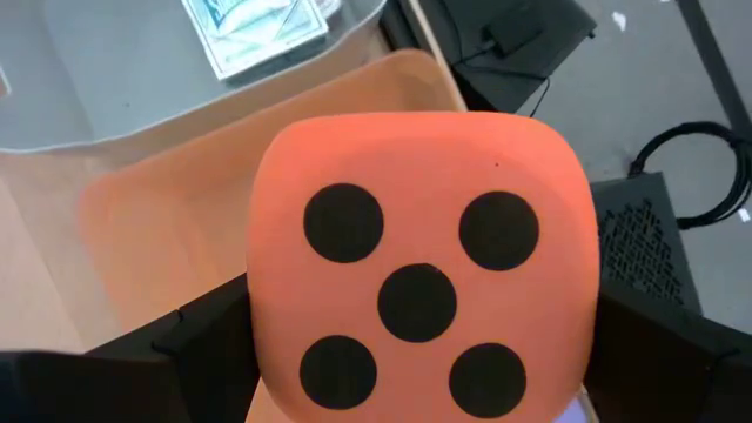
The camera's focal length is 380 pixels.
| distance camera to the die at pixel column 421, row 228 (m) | 0.076 |
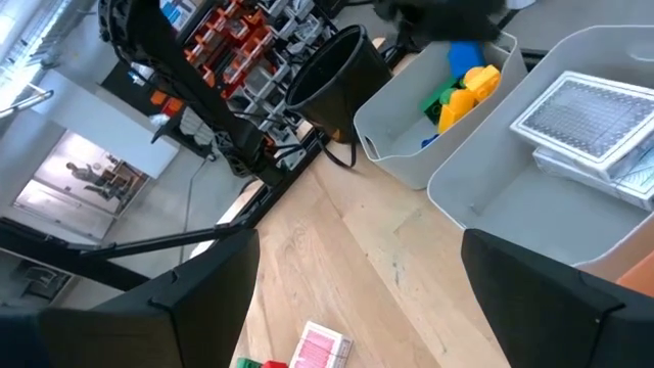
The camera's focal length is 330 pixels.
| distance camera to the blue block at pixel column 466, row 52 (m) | 0.392 |
